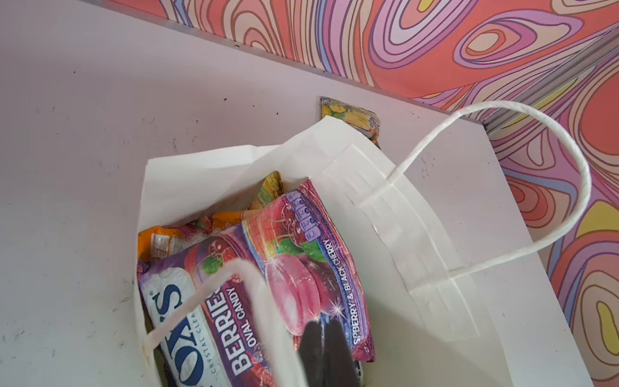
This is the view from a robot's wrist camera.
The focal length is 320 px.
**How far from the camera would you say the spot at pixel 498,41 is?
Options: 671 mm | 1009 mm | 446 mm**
671 mm

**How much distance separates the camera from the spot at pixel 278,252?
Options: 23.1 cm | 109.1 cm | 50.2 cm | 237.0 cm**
23.1 cm

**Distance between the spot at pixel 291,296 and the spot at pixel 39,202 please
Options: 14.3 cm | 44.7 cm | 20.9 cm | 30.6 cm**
30.6 cm

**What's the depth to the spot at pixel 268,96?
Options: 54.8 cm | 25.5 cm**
54.8 cm

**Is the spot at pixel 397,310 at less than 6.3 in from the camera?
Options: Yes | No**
No

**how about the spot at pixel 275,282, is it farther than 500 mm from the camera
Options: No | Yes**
No

